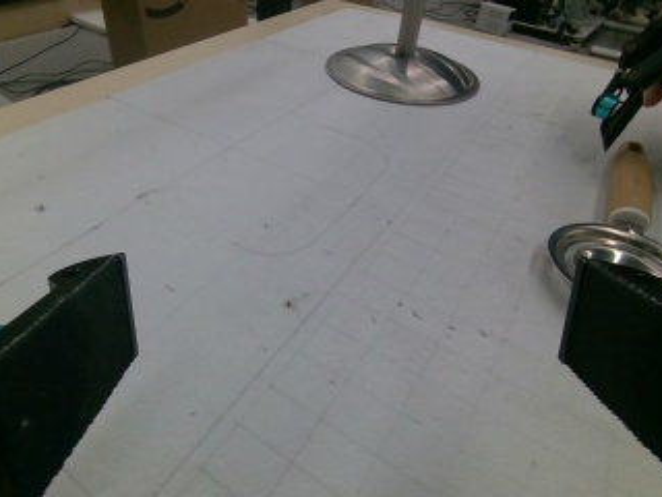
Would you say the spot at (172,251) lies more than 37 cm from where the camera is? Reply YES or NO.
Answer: NO
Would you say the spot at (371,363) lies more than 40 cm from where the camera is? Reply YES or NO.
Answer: NO
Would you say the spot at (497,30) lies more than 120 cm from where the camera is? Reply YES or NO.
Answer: YES
